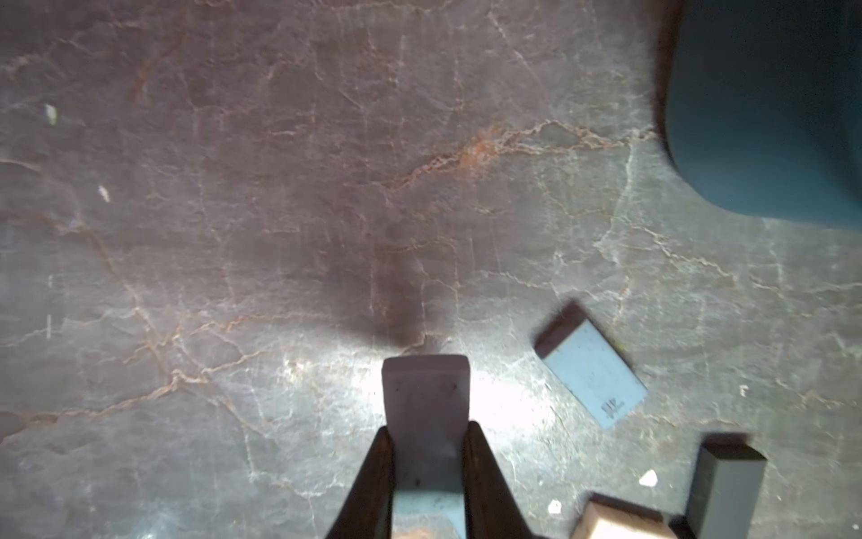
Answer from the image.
[request] what depth is the pale blue rectangular eraser @ (x=588, y=365) at
A rough figure will do. Answer in a sentence.
[reply] It's about 13 centimetres away.
[request] What's the distance to the dark eraser @ (x=728, y=472) from the camera position? A rough figure will do. Tell me briefly.
[reply] 14 centimetres, roughly.
[request] What distance separates the dark eraser @ (x=728, y=472) from the pale blue rectangular eraser @ (x=588, y=365)? A rough figure will do. Answer in a sentence.
[reply] I get 9 centimetres.
